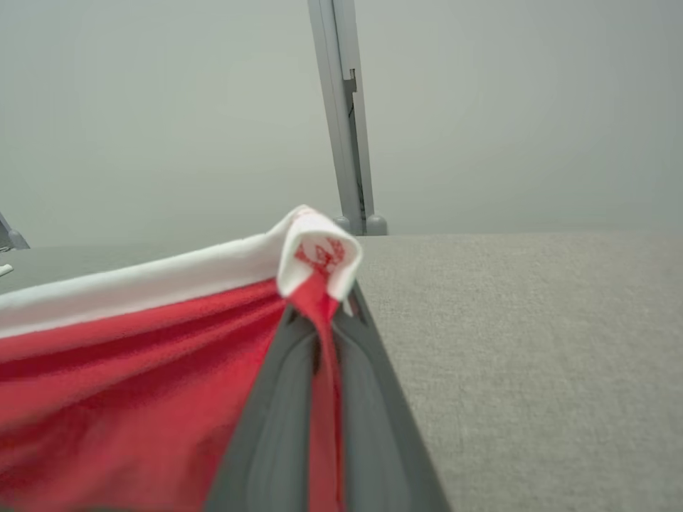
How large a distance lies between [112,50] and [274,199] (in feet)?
1.294

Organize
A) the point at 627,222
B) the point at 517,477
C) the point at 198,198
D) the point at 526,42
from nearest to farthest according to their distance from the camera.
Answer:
the point at 517,477, the point at 526,42, the point at 627,222, the point at 198,198

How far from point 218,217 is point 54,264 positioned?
341mm

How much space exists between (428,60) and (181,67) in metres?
0.421

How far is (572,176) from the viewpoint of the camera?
553 millimetres

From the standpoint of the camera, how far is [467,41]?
1.607 feet

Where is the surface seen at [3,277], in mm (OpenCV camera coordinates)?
(-441, 29, 428)

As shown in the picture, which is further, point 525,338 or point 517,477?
point 525,338

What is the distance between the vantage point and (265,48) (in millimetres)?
553

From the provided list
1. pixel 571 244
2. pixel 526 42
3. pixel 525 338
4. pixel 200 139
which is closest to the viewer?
pixel 525 338

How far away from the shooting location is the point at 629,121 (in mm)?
494

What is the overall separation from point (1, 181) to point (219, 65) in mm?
733

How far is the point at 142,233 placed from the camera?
2.699 feet

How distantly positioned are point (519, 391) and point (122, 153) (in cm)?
82.0

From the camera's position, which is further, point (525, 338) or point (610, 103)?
point (610, 103)

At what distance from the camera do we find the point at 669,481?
15.1 centimetres

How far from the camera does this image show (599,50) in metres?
0.460

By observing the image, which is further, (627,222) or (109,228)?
(109,228)

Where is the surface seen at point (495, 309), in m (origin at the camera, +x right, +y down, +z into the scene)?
(0.111, 0.039, 0.255)

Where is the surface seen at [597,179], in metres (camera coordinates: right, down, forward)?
(0.401, -0.120, 0.547)

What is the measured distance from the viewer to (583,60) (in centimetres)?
47.0

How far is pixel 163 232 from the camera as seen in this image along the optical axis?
0.807 metres

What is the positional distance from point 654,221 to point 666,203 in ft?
0.109
